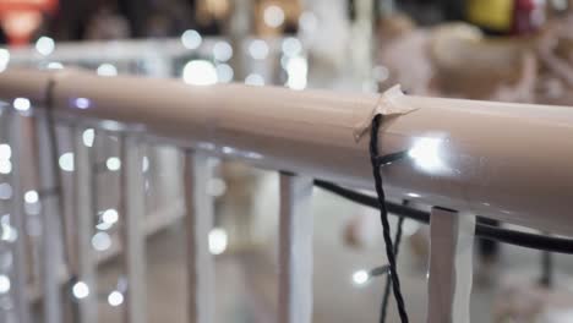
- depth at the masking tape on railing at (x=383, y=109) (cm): 52
